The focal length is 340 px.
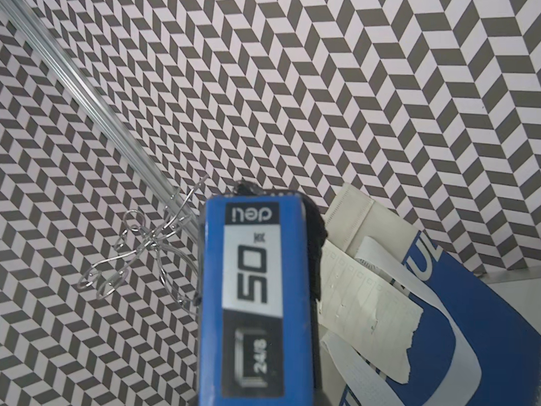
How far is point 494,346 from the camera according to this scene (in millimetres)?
346

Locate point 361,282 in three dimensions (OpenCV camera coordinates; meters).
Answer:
(0.079, 0.066, 0.311)

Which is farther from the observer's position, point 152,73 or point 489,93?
point 152,73

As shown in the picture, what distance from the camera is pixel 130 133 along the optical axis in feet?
2.314

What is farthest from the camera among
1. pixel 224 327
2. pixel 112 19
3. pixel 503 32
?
pixel 112 19

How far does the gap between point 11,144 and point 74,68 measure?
0.194 meters

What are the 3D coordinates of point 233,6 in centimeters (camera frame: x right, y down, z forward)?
(-5.1, -24.0, 45.2)

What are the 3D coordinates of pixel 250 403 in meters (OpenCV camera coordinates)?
(-0.004, 0.038, 0.068)

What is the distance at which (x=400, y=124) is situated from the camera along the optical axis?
456 millimetres

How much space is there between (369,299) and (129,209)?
1.832ft

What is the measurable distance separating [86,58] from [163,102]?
187 millimetres

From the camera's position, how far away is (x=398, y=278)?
0.325m

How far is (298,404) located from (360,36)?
0.422 metres

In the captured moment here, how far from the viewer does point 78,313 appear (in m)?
0.581

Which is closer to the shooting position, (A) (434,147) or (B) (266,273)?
(B) (266,273)

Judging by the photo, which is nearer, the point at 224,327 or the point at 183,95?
the point at 224,327

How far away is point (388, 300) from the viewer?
0.311 meters

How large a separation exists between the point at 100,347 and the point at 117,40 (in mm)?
517

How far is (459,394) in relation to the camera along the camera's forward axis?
303 millimetres

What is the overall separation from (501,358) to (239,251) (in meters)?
0.369

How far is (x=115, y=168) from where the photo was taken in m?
0.698

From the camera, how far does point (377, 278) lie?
0.313 m

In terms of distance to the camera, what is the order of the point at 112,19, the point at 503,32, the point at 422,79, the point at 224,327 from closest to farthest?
the point at 224,327 < the point at 503,32 < the point at 422,79 < the point at 112,19
